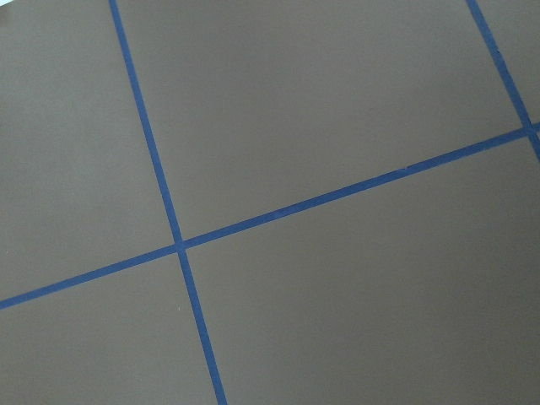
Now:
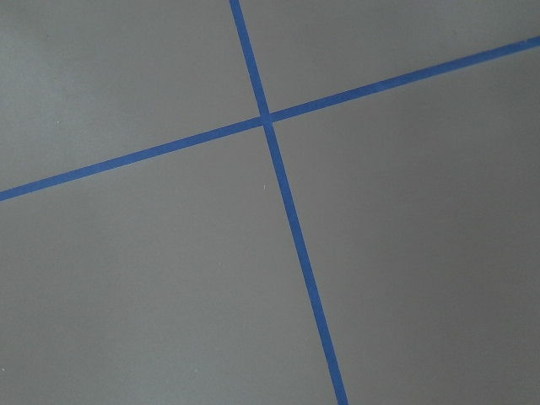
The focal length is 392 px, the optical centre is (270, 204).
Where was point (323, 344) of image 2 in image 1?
out of view
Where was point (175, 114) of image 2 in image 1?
[103, 244]
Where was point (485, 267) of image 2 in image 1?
[380, 383]
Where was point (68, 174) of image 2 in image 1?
[14, 299]
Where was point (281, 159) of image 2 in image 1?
[193, 282]
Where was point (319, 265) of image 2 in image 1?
[228, 382]
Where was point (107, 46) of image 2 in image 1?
[46, 185]
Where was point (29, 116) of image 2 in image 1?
out of view
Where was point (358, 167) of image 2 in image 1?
[260, 289]
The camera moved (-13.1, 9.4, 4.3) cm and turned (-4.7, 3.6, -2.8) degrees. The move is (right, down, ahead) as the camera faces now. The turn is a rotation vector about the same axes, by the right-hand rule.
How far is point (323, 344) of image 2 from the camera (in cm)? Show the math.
In image 1: out of view, so can't triangulate
Depth ~ 39.4 cm
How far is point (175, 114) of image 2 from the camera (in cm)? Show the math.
In image 1: (103, 244)
Lens distortion: small
With the camera's turn undone = (103, 244) rotated by (4.7, -3.6, 2.8) degrees = (73, 203)
Parallax in x = 73 - 175 = -102 px
Pixels from centre = 73 - 270 = -197 px
Depth = (focal length * move right - pixels from centre * move ahead) / parallax = (392 * (-13.1) - (-197) * 4.3) / (-102) = (-5135.2 - (-847.1)) / (-102) = -4288.1 / (-102) = 42.0 cm
